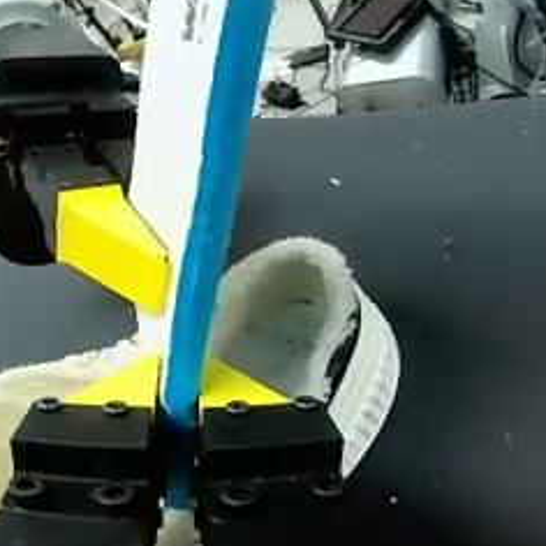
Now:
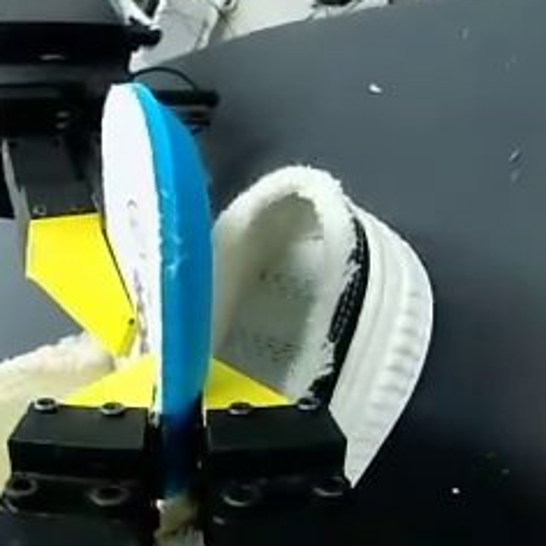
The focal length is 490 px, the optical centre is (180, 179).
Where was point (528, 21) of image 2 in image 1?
[470, 140]
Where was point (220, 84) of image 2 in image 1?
hidden
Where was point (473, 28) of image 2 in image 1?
[424, 142]
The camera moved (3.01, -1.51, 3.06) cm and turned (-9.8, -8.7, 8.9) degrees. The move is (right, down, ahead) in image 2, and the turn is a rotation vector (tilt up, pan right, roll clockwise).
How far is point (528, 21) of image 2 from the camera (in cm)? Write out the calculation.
In image 1: (470, 140)
Lens distortion: too large to triangulate
Estimated depth ≈ 15.2 cm
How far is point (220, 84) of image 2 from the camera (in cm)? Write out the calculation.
In image 1: hidden, so can't triangulate
Estimated depth ≈ 29.7 cm
